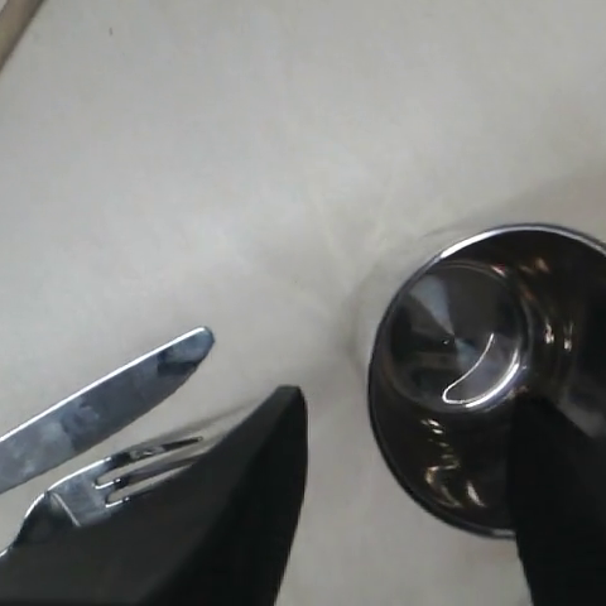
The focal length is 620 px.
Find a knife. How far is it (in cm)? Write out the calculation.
Pixel: (104, 404)
Edge pixels: (86, 388), (112, 434)
Apparent size = √((112 − 86)² + (434 − 388)²) = 53 px
Physical size ≈ 1.7 cm
Distance from the camera = focal length × physical size ÷ apparent size = 620 × 1.7 ÷ 53 = 19.9 cm
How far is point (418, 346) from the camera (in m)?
0.211
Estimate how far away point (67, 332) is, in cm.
20.2
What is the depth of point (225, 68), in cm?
20.4
